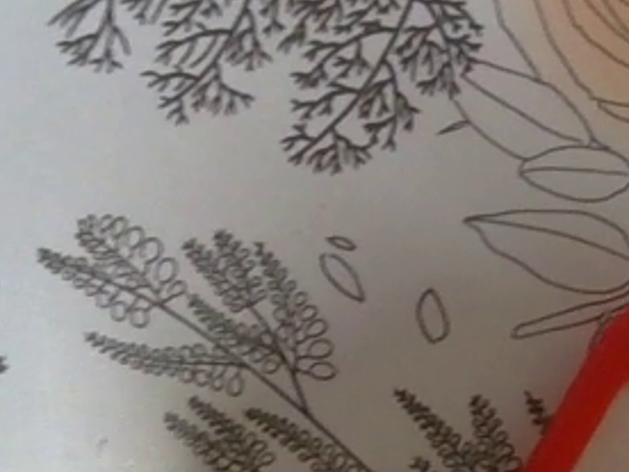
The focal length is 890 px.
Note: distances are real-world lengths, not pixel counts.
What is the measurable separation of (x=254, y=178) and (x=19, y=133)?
2.6 centimetres

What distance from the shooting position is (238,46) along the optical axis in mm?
95

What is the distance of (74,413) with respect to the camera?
101mm

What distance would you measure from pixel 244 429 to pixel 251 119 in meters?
0.033

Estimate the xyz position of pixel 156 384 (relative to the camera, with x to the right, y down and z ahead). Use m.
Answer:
(-0.017, 0.016, 0.099)

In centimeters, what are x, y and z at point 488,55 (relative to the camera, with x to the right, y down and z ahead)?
(1.8, -1.8, 9.0)

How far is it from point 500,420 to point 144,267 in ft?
0.136

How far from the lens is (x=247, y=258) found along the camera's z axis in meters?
0.096

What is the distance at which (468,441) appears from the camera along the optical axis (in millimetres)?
92

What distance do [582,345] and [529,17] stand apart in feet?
0.110

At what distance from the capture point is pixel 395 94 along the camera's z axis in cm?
9.2

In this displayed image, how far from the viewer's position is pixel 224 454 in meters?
0.098

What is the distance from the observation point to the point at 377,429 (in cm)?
9.4

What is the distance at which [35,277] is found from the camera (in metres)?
0.101

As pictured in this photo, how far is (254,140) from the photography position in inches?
3.75

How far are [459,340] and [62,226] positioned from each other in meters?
0.044

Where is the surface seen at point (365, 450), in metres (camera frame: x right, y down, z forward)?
(0.006, 0.023, 0.094)

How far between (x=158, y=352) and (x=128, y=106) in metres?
0.026
